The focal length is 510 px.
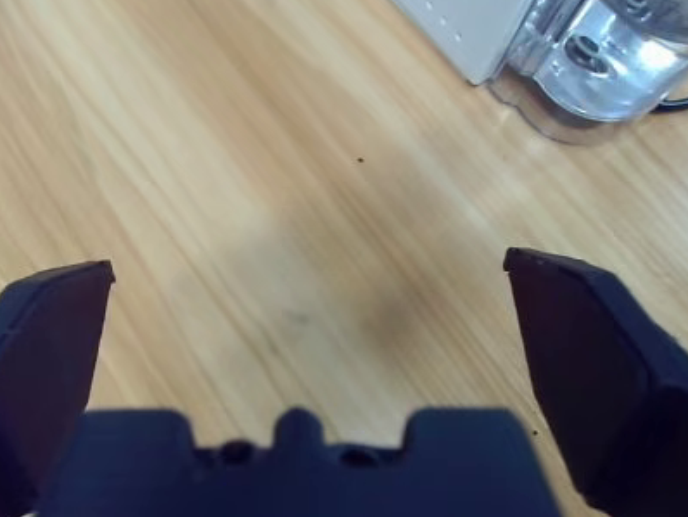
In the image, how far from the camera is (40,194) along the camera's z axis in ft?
0.865

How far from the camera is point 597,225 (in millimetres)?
278

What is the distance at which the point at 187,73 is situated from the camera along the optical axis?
0.946 ft

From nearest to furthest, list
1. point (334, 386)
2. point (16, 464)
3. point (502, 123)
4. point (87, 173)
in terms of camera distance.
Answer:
point (16, 464)
point (334, 386)
point (87, 173)
point (502, 123)

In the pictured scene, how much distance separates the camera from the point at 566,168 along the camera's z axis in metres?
0.286

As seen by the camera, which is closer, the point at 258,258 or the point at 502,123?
the point at 258,258

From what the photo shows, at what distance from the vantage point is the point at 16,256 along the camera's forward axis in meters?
0.253

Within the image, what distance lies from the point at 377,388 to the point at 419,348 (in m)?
0.029

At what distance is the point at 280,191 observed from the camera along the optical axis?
0.895 feet

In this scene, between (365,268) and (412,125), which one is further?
(412,125)

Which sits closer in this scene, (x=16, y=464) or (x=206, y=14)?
(x=16, y=464)

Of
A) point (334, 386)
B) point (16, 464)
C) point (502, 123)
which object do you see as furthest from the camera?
point (502, 123)

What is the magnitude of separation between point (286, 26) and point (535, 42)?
0.134 metres

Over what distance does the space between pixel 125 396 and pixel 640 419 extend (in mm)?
224

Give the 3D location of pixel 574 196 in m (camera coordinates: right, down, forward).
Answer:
(0.119, -0.032, 0.282)

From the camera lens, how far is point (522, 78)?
272 millimetres

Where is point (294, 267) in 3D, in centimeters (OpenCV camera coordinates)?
(-2.5, 0.4, 26.2)

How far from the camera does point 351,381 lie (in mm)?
248

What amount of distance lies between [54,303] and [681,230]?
0.971ft

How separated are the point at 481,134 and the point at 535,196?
0.144 feet

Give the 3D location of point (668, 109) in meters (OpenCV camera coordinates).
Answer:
(0.173, -0.079, 0.297)

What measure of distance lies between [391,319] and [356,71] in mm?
140

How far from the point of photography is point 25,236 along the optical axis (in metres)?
0.257
